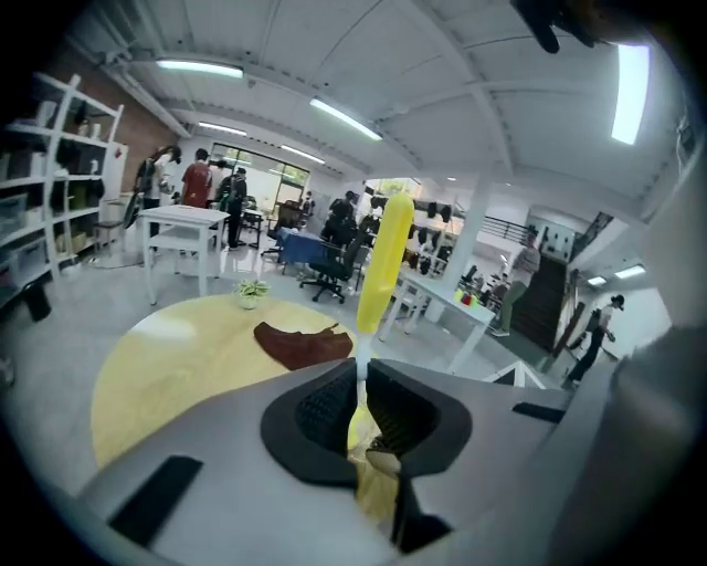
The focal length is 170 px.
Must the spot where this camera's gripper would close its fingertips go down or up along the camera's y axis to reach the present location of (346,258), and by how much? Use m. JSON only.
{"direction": "up", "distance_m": 0.335}

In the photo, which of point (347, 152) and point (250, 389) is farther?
point (347, 152)

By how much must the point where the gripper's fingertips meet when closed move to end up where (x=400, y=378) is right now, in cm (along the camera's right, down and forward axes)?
(1.4, -0.3, -3.4)

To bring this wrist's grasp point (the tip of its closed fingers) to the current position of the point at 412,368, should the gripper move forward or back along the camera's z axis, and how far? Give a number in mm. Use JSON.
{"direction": "back", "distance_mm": 26}

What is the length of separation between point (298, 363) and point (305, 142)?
474.7 centimetres

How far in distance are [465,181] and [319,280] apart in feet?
11.05

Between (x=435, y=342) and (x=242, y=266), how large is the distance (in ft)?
9.72

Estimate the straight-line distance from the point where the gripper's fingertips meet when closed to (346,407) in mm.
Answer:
36

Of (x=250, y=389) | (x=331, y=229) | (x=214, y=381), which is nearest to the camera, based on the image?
(x=250, y=389)

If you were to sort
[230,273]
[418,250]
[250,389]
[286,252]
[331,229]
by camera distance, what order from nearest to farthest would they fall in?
[250,389] < [230,273] < [286,252] < [418,250] < [331,229]

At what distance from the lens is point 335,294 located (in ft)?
7.99

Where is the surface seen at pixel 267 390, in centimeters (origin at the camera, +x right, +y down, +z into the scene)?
(-3.9, 5.0, 6.2)

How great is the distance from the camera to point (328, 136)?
3.09 m

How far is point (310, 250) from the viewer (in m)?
2.44

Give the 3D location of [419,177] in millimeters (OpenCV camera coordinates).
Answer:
(1393, -2258, 3229)

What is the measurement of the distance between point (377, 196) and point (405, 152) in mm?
1096

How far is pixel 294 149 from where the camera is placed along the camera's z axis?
11.476 ft

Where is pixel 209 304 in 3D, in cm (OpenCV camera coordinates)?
(-38.9, 6.7, 35.7)

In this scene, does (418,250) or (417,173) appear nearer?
(418,250)

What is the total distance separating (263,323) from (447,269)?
2933 mm

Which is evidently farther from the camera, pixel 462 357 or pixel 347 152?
pixel 347 152

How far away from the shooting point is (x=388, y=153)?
10.406ft

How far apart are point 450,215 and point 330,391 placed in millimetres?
2742

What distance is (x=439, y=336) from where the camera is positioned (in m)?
2.26

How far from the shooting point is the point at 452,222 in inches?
93.59

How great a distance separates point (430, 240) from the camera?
2512mm

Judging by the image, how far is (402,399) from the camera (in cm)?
7.0
